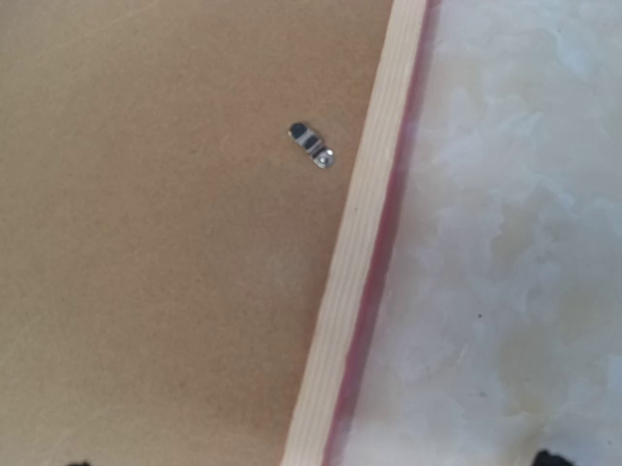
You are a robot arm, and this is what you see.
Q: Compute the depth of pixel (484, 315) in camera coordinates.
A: Maybe 183 mm.
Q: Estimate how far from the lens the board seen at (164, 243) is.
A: That's 203 mm.
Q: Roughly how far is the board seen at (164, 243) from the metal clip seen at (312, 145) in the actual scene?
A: About 74 mm, straight-line.
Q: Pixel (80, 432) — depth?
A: Pixel (80, 432) sits about 188 mm away.
